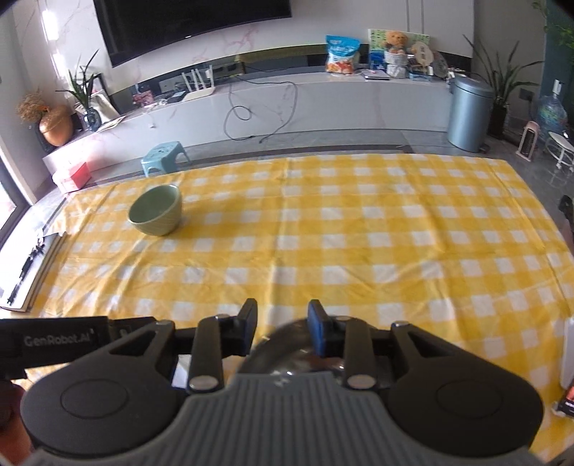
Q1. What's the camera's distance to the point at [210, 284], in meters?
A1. 0.349 meters, roughly.

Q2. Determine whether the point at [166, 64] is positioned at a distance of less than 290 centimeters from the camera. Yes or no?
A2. Yes

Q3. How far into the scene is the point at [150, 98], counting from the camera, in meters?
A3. About 1.583 meters.

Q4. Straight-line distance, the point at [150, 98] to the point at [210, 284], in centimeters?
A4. Around 186.7 centimeters, point to point.

